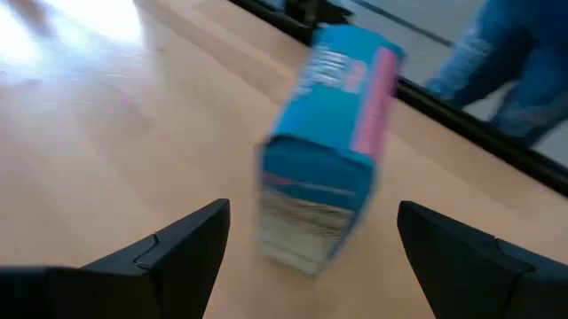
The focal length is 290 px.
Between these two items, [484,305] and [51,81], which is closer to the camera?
[484,305]

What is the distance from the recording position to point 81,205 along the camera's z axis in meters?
0.205

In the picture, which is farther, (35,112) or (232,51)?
(232,51)

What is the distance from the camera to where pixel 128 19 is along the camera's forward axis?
1.112 feet

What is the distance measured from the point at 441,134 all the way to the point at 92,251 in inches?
11.53

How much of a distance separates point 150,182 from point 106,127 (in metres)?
0.075

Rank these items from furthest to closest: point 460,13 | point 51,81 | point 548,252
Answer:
1. point 460,13
2. point 51,81
3. point 548,252

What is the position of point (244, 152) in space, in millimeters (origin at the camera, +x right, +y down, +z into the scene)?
(-35, -8, 238)

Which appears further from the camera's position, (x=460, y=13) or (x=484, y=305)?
(x=460, y=13)

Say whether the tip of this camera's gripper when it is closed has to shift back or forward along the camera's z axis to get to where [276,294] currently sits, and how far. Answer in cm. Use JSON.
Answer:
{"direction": "forward", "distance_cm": 6.8}

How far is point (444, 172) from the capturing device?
238 mm

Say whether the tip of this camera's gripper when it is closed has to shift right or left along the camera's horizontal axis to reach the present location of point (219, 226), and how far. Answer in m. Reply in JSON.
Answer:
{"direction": "left", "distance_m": 0.032}

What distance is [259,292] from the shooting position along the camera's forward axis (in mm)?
178

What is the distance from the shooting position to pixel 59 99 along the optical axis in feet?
0.856

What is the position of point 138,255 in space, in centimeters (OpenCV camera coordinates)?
(-3.3, 2.1, 6.3)

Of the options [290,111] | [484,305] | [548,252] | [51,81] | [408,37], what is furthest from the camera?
[408,37]

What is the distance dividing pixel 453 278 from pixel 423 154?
191 mm

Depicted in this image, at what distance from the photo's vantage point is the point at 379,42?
0.114 metres

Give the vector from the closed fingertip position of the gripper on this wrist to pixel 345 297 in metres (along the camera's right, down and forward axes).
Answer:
(0.027, 0.065, 0.069)

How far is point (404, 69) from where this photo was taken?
1626 millimetres

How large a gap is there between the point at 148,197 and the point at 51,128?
11.7cm

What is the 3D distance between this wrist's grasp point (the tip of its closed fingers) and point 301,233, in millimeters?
24

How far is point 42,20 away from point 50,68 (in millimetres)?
95

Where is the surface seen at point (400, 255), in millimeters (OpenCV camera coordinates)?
(78, 64, 195)

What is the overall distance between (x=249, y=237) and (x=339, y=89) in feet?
0.438

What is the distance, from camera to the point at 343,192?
9.3cm

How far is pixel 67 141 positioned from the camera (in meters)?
0.235
